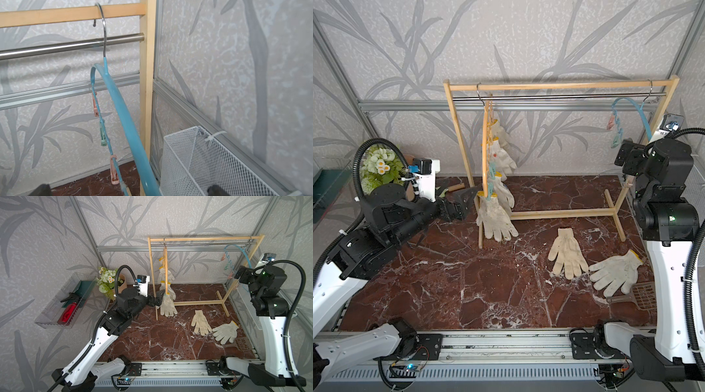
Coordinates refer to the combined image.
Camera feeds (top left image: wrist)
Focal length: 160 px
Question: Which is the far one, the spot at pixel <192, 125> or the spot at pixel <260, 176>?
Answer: The spot at pixel <192, 125> is the more distant one.

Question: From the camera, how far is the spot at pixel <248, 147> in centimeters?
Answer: It's roughly 33.7 cm from the lens.

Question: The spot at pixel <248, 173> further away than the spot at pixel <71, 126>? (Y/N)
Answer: N

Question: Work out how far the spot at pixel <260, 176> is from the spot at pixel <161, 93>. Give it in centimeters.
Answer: ~30.9 cm

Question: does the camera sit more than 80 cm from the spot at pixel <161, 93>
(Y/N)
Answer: N

